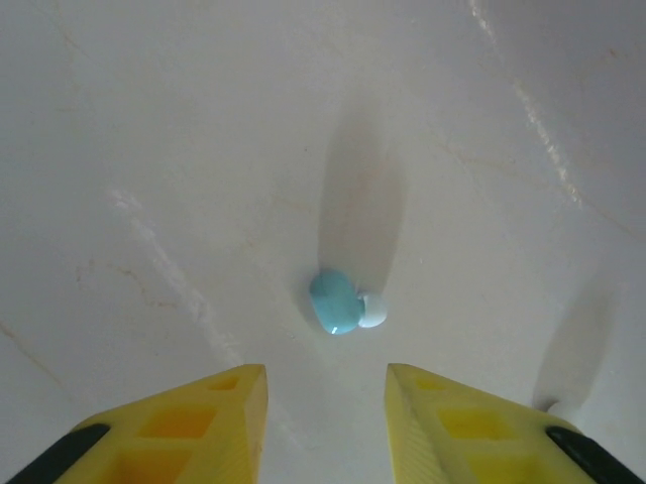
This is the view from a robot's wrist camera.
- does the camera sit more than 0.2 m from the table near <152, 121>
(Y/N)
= N
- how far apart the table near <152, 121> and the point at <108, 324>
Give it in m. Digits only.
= 0.073
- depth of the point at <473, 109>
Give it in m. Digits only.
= 0.129
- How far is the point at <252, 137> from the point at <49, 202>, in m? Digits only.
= 0.073
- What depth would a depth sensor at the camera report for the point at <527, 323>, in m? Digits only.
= 0.142
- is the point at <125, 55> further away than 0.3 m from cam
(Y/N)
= N
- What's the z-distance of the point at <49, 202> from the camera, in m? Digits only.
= 0.133
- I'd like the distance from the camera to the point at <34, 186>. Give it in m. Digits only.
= 0.132
